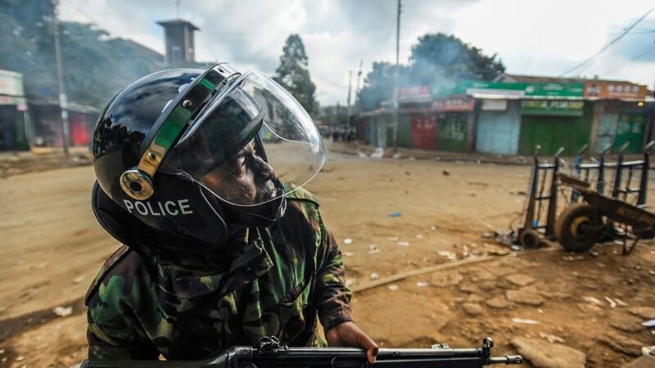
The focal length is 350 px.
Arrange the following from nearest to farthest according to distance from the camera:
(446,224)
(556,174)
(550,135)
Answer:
1. (556,174)
2. (446,224)
3. (550,135)

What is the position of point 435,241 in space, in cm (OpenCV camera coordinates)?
(152, 81, 491)

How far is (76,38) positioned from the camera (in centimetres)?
2430

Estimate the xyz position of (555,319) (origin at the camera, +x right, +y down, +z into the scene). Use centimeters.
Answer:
(189, 112, 290)

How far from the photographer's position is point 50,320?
125 inches

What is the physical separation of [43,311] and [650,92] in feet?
93.7

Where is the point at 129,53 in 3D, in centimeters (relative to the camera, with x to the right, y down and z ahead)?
(-1735, -1146, 3070)

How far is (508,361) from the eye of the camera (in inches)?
47.1

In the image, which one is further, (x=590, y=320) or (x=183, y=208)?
(x=590, y=320)

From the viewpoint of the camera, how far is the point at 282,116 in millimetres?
1564

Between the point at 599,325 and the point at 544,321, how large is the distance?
0.39m

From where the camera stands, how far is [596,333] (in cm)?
269

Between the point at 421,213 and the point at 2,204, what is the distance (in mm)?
9192

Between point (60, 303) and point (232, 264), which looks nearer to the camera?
point (232, 264)

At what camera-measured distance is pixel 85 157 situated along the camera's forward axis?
17875 millimetres

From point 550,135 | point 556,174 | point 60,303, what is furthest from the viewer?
point 550,135

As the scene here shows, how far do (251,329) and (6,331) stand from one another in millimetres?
3281

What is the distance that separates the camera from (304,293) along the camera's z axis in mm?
1321

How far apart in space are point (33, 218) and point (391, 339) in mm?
7264

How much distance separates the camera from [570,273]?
12.3 feet

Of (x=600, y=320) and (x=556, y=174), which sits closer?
(x=600, y=320)

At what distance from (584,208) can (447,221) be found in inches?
79.8

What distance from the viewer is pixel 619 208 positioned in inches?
160
